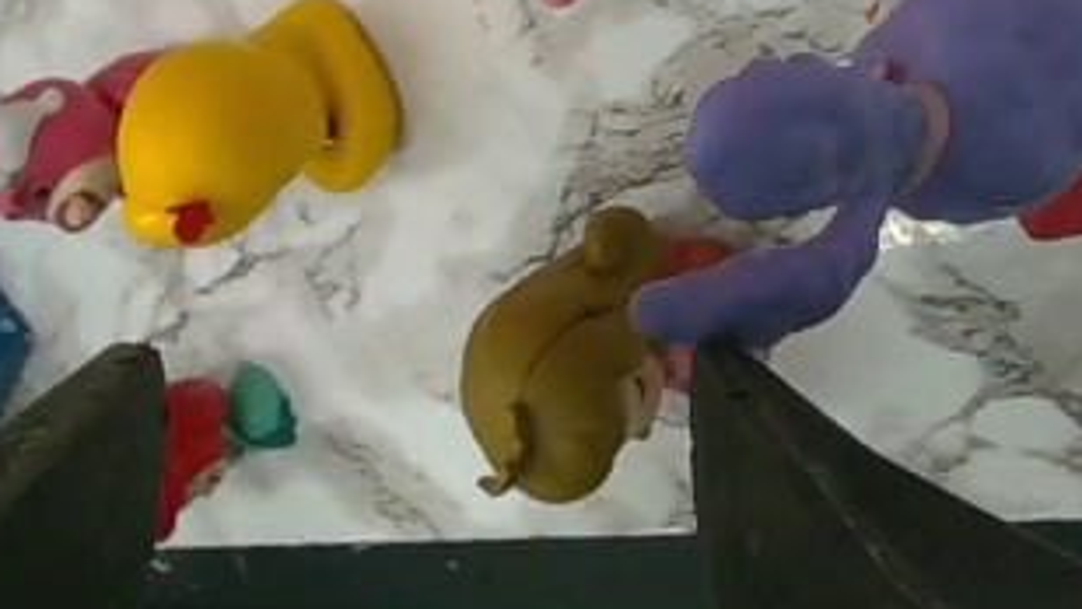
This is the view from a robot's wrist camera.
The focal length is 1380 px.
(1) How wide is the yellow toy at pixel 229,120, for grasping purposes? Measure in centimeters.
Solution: 3.1 centimeters
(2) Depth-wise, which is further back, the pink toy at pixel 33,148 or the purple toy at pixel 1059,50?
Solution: the pink toy
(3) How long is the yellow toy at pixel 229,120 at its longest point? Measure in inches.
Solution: 2.2 inches
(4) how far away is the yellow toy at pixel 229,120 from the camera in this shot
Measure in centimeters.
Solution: 25.6 centimeters
